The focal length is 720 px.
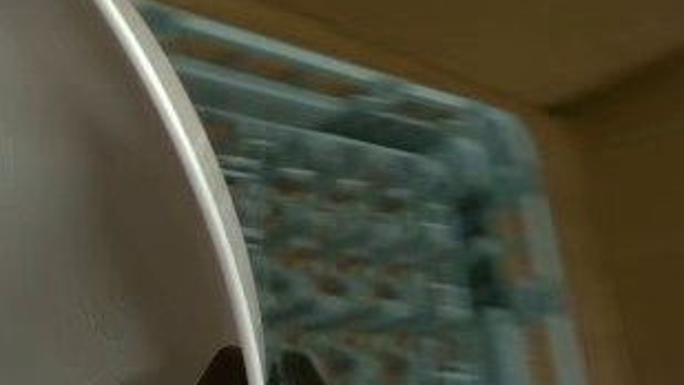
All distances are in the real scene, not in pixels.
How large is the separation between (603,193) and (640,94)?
0.370ft

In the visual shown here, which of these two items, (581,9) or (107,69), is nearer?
(107,69)

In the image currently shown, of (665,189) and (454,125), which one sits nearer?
(454,125)

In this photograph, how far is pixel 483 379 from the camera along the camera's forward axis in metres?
0.582

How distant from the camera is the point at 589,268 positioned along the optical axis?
80.2 centimetres

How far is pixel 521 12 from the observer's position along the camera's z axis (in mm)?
679

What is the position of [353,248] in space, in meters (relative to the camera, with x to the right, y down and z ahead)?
(0.007, 0.042, 0.565)

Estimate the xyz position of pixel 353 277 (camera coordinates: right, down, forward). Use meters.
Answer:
(0.007, 0.063, 0.556)

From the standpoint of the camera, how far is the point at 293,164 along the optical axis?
1.816 feet

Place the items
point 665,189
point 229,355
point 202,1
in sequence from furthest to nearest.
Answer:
point 665,189 → point 202,1 → point 229,355

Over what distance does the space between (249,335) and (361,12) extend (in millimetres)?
603

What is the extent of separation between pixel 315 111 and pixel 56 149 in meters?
0.460

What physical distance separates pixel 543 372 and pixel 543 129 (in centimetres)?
36.1

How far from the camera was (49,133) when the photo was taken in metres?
0.100

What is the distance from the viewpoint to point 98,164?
0.100 metres

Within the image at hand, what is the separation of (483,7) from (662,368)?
0.386 m

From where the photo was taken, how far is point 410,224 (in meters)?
0.614

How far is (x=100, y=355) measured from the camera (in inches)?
4.16

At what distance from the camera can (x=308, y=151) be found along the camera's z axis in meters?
0.568

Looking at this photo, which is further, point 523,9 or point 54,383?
point 523,9

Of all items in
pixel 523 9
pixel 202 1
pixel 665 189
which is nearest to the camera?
pixel 202 1

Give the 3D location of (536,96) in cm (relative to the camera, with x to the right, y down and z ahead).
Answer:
(22.2, -11.3, 85.2)

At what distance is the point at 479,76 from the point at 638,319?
11.46 inches
